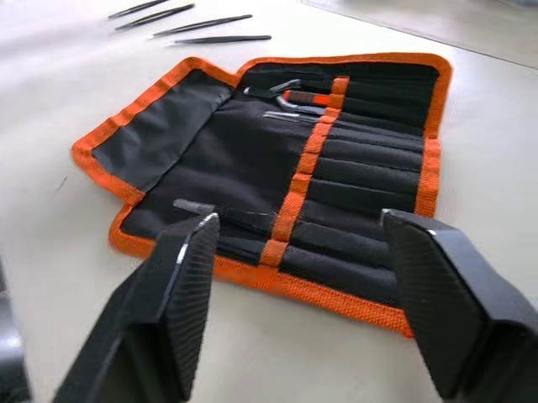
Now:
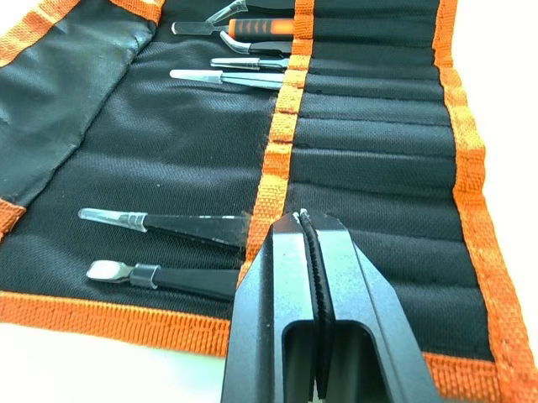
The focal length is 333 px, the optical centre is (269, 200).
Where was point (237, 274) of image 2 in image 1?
[264, 245]
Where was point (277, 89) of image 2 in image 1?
[308, 136]
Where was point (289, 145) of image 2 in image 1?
[309, 175]
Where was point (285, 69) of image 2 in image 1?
[316, 123]
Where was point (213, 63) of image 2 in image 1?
[269, 118]
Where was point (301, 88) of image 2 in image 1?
[324, 136]
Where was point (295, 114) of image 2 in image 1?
[317, 154]
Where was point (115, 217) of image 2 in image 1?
[195, 207]
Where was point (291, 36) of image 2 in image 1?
[326, 105]
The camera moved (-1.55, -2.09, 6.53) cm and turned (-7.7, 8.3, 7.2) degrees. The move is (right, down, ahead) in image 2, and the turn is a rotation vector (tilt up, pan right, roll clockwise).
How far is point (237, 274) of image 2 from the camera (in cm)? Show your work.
In image 1: (264, 245)
Lens distortion: small
Corrected for the turn = (264, 245) rotated by (7.7, -8.3, -7.2) degrees = (219, 204)
Shift in y = 204 - 274 = -70 px
Pixels from centre = 204 - 200 = 4 px
Depth = (focal length · move down - pixels from centre · move ahead) / shift = (333 · (-2.09) - 4 · 6.53) / (-70) = (-695.97 - 26.12) / (-70) = -722.09 / (-70) = 10.3 cm
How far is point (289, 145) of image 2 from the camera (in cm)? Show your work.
In image 1: (309, 175)
Lens distortion: small
Corrected for the turn = (309, 175) rotated by (7.7, -8.3, -7.2) degrees = (255, 128)
Shift in x = 255 - 289 = -34 px
Pixels from centre = 255 - 269 = -14 px
Depth = (focal length · move right - pixels from centre · move ahead) / shift = (333 · (-1.55) - (-14) · 6.53) / (-34) = (-516.15 - (-91.42)) / (-34) = -424.73 / (-34) = 12.5 cm
